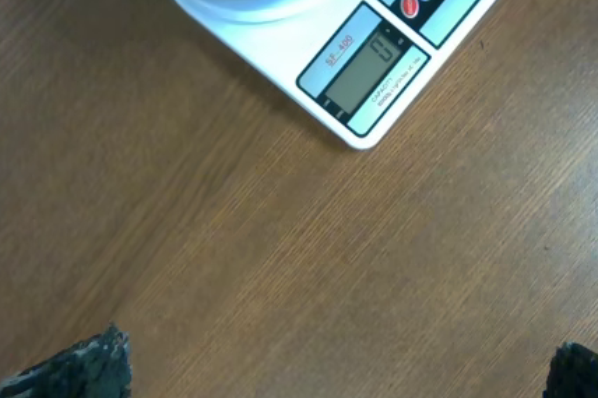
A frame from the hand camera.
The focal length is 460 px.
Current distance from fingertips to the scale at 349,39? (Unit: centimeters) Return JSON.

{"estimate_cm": 23}

